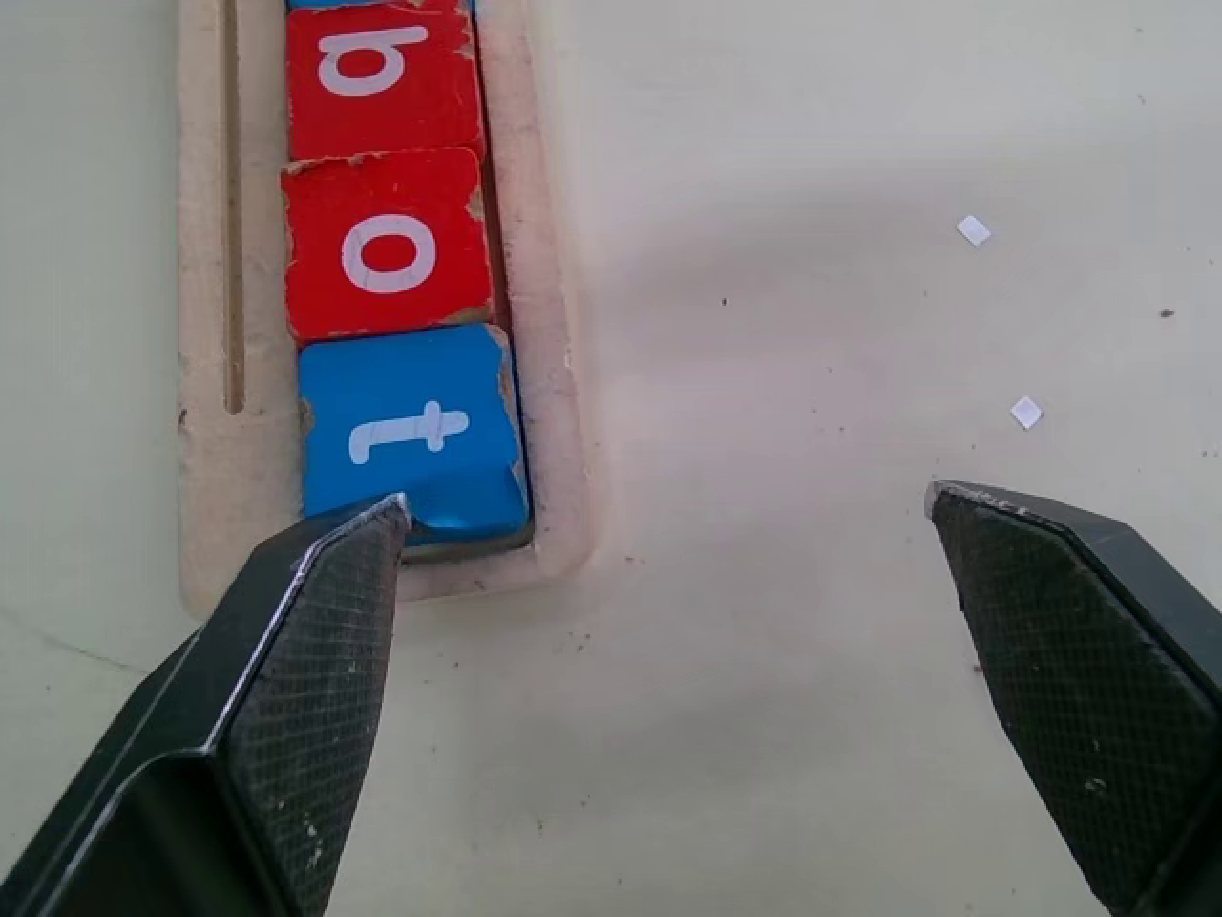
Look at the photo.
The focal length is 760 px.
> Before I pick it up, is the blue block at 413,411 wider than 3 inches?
no
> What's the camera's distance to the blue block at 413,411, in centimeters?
The depth is 10.9 centimeters.
